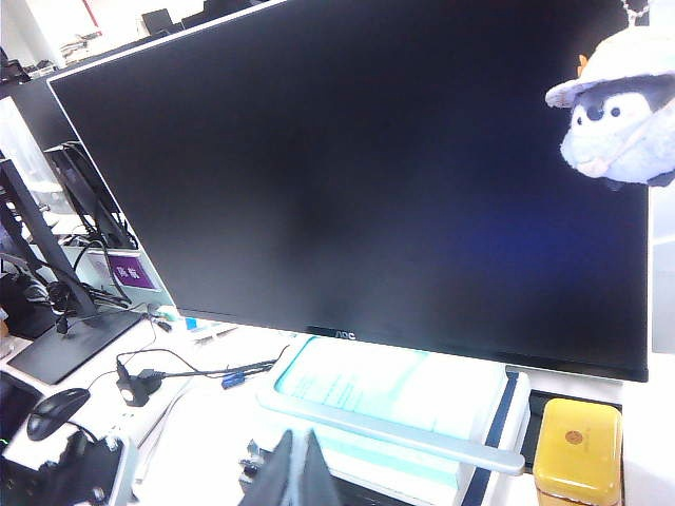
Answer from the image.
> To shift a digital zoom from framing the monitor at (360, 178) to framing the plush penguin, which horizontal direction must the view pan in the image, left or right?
Right
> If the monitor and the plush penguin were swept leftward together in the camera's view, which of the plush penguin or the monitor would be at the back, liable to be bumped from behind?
The plush penguin
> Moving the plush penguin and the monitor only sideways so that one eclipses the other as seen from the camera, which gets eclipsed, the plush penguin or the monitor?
The monitor
